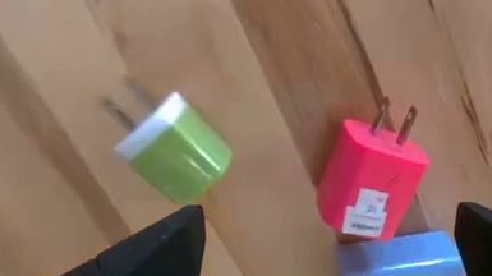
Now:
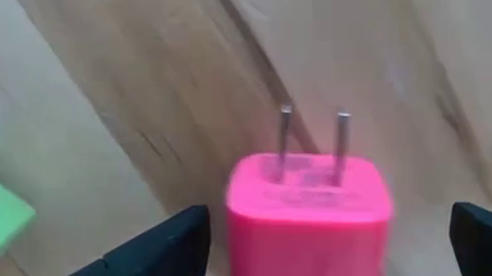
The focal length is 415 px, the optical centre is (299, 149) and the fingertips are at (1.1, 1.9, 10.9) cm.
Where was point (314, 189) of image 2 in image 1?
[390, 144]
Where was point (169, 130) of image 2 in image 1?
[309, 104]
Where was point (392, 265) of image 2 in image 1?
[425, 197]
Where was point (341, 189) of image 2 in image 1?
[403, 148]
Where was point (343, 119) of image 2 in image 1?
[409, 118]
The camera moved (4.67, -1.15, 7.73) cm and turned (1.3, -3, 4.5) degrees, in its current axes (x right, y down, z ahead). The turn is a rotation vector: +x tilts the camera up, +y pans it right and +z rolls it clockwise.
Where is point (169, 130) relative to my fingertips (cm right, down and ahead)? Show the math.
Same point in image 1: (309, 104)
Lens distortion: small
With the camera's turn undone = (309, 104) rotated by (-1.3, 3, -4.5) degrees = (328, 112)
Shift in x = 328 − 169 = 159 px
Pixels from centre = 328 − 299 = 29 px
Depth = (focal length × move right − pixels from centre × move ahead) / shift = (415 × 4.67 − 29 × 7.73) / 159 = (1938.05 − 224.17) / 159 = 1713.88 / 159 = 10.8 cm
Right of the camera = (x − centre x) × depth / focal length = (169 − 299) × 10.8 / 415 = -3.4 cm
Down from the camera = (y − centre y) × depth / focal length = (130 − 149) × 10.8 / 415 = -0.5 cm
From the fingertips = (right, down, depth) − fingertips = (-3.4, -0.5, 10.8) − (1.1, 1.9, 10.9) = (-4.5, -2.4, -0.1) cm
Is that point where the fingertips would close? no
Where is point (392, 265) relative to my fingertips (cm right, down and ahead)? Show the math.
Same point in image 1: (425, 197)
Lens distortion: small
With the camera's turn undone = (425, 197) rotated by (-1.3, 3, -4.5) degrees = (453, 196)
Shift in y = 196 − 265 = -69 px
Pixels from centre = 196 − 149 = 47 px
Depth = (focal length × move down − pixels from centre × move ahead) / shift = (415 × (-1.15) − 47 × 7.73) / (-69) = (-477.25 − 363.31) / (-69) = -840.56 / (-69) = 12.2 cm
Right of the camera = (x − centre x) × depth / focal length = (392 − 299) × 12.2 / 415 = 2.7 cm
Down from the camera = (y − centre y) × depth / focal length = (265 − 149) × 12.2 / 415 = 3.4 cm
From the fingertips = (right, down, depth) − fingertips = (2.7, 3.4, 12.2) − (1.1, 1.9, 10.9) = (1.6, 1.5, 1.3) cm
Is that point where the fingertips would close? no
